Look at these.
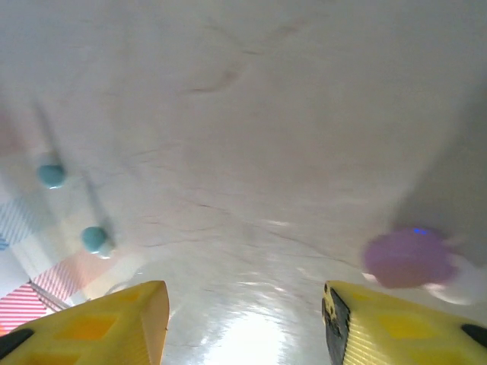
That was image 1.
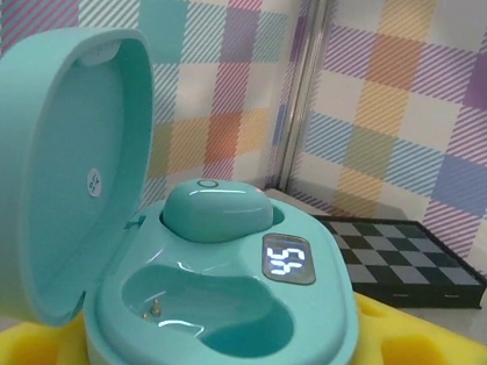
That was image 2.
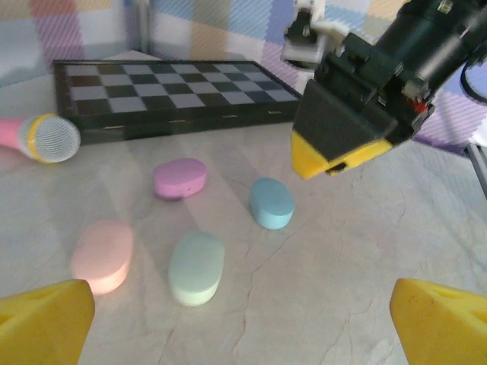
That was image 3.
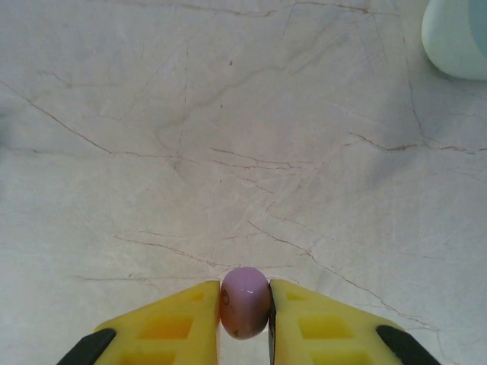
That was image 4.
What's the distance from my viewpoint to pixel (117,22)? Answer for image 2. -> Roughly 53.7 centimetres
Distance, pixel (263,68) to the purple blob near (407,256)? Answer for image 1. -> Roughly 6.9 centimetres
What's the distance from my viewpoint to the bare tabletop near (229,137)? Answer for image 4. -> Roughly 11.1 centimetres
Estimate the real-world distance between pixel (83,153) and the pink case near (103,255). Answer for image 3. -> Roughly 17.8 centimetres
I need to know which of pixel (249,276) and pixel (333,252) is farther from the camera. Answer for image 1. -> Pixel (249,276)
